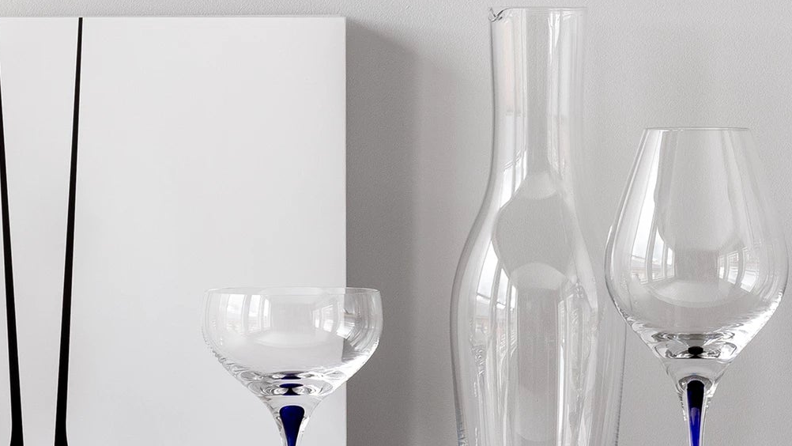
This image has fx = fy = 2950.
> To grasp the carafe neck located at <537, 92>, what opening width is needed?
Approximately 0.04 meters
> Estimate the actual length of the carafe neck located at <537, 92>.
Approximately 0.09 meters
> If you measured straight from the carafe neck located at <537, 92> to the white book located at <136, 275> with a ruler, what would you get?
Approximately 0.24 meters
